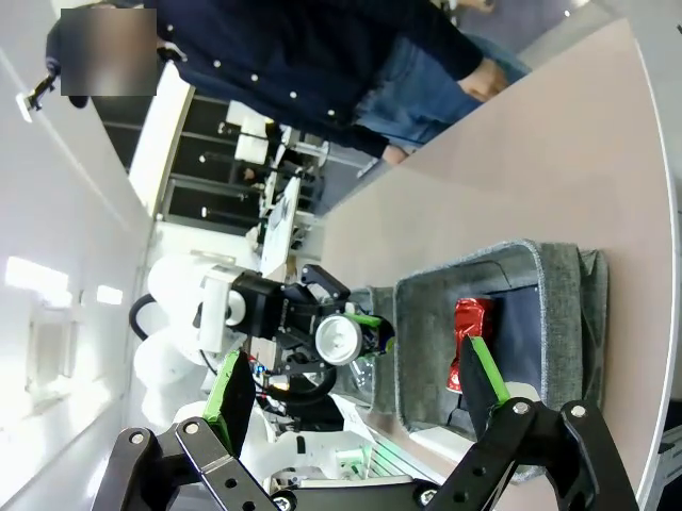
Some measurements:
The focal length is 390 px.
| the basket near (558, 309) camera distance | 29cm |
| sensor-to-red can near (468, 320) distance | 48cm |
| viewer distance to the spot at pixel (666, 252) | 26cm |
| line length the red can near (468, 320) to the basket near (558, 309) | 19cm |
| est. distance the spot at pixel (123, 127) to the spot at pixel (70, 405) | 353cm |
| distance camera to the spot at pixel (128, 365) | 476cm |
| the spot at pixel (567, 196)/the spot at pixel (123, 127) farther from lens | the spot at pixel (123, 127) |
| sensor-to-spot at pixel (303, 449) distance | 105cm |
